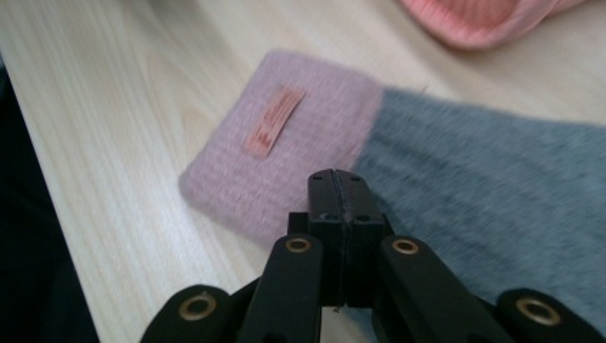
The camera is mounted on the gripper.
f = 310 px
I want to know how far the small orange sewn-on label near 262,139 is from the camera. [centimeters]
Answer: 13.7
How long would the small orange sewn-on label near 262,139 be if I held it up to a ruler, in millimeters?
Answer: 36
